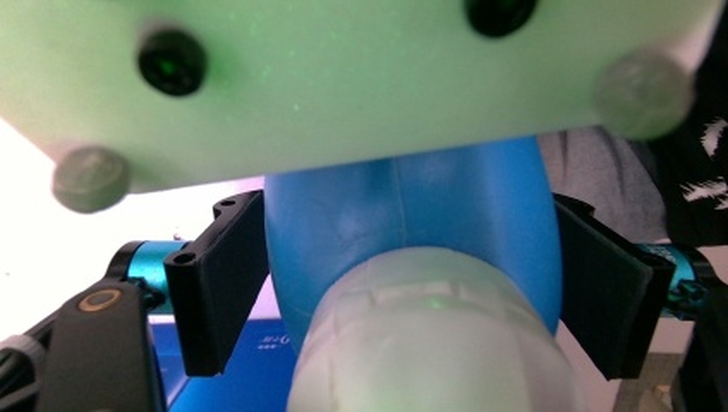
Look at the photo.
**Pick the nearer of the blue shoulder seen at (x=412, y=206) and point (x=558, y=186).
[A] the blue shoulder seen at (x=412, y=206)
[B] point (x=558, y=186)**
[A] the blue shoulder seen at (x=412, y=206)

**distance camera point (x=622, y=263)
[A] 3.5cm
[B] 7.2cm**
[B] 7.2cm

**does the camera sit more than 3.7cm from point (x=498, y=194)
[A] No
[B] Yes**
[B] Yes

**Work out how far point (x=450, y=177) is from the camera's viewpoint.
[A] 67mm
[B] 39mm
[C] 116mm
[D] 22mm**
[A] 67mm

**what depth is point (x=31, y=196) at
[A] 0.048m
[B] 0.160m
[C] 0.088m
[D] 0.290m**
[D] 0.290m

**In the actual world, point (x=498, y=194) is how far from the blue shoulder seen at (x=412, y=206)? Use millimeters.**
16mm

